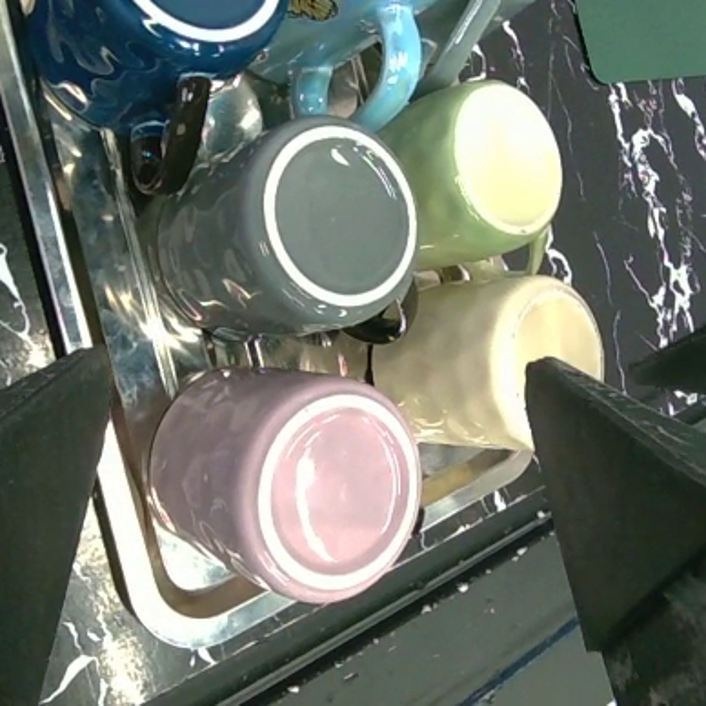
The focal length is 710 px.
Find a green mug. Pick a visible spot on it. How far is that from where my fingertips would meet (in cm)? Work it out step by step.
Where the fingertips would meet: pixel (321, 368), depth ≈ 14.9 cm
Green mug: pixel (475, 146), depth ≈ 31.7 cm
Forward = object depth - fingertip depth = 31.7 - 14.9 = 16.8 cm
Right of the fingertips ≈ 6.7 cm
Down from the fingertips ≈ -7.7 cm
Straight-line distance = √(forward² + right² + down²) = √(16.8² + 6.7² + (-7.7)²) = 19.7 cm
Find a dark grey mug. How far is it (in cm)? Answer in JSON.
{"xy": [288, 231], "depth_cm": 26.0}
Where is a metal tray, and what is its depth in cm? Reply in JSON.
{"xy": [184, 595], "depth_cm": 30.9}
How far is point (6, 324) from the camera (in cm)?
28.6
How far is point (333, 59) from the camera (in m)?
0.340
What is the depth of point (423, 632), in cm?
37.9
